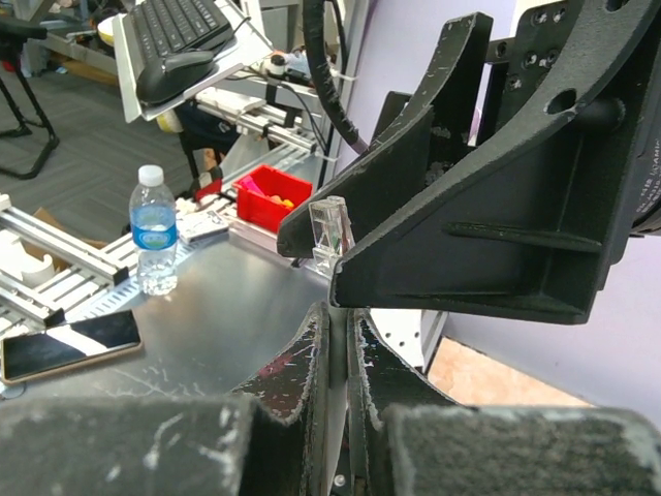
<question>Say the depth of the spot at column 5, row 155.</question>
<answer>238.1 cm</answer>
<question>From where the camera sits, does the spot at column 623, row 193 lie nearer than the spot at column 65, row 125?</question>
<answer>yes</answer>
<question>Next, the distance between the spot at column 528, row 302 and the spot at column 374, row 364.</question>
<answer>6.9 cm</answer>
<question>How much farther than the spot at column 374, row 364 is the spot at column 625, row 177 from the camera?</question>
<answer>3.0 cm</answer>
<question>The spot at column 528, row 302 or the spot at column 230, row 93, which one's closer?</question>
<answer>the spot at column 528, row 302</answer>
